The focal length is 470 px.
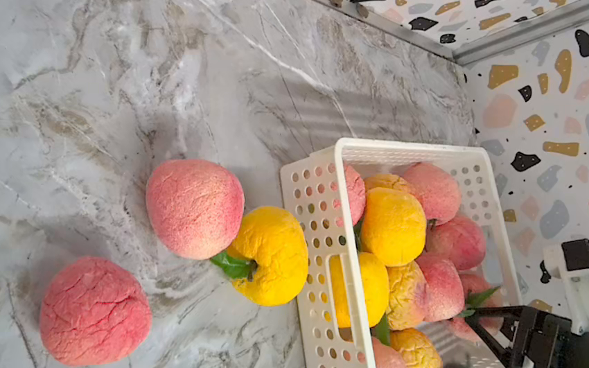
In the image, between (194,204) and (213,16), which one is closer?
(194,204)

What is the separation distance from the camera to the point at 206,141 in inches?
15.97

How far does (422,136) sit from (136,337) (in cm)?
53.6

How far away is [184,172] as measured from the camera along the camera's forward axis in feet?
1.05

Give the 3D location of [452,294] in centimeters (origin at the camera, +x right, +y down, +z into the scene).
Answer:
(16.2, 10.7, 54.9)

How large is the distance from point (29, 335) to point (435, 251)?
483mm

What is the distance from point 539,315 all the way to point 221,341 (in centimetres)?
33.7

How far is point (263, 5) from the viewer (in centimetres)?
49.1

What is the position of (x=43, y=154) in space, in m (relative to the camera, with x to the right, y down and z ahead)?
(-0.173, -0.018, 0.297)

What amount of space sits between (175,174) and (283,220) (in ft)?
0.33

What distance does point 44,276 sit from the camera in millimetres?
290

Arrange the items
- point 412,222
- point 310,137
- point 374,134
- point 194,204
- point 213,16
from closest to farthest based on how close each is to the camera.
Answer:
point 194,204 → point 213,16 → point 412,222 → point 310,137 → point 374,134

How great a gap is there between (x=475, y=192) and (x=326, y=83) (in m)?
0.26

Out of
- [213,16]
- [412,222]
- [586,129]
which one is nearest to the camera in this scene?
[213,16]

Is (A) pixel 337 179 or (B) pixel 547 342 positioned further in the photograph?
(B) pixel 547 342

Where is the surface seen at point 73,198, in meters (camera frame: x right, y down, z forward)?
(-0.156, 0.010, 0.309)

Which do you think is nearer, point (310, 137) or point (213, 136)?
point (213, 136)

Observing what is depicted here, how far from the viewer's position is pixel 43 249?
0.29 meters

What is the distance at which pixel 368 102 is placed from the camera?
618 mm

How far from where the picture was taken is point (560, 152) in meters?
0.85

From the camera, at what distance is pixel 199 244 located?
325mm

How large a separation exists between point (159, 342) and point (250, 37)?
0.930 ft

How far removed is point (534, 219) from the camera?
874 millimetres
